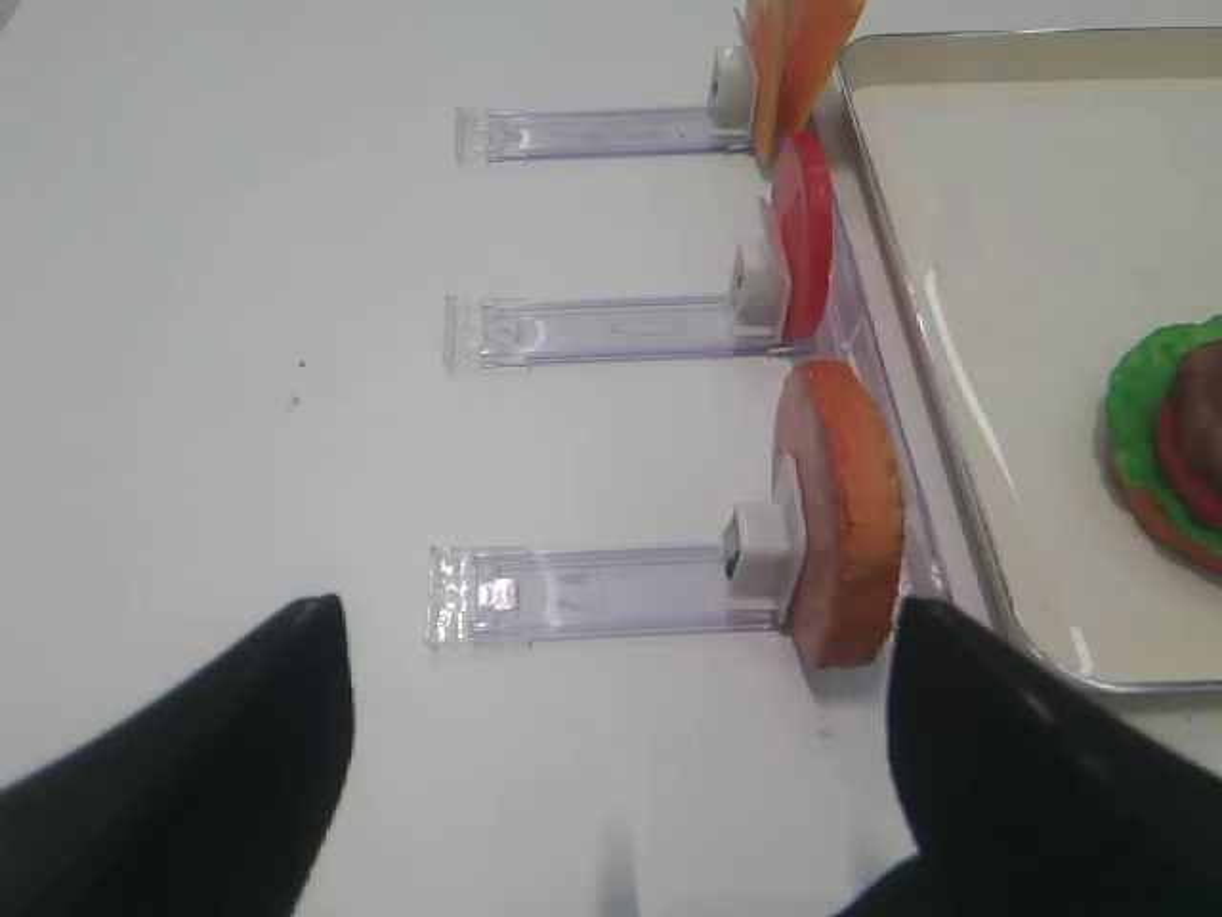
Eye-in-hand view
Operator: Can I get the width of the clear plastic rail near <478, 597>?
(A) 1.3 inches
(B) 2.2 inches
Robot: A
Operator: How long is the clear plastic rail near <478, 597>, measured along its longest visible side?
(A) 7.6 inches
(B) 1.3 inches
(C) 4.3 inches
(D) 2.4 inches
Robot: C
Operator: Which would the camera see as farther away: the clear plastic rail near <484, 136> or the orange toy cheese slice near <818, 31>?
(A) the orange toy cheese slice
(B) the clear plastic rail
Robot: B
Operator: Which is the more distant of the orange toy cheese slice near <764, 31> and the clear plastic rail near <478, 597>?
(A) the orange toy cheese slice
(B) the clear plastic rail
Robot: A
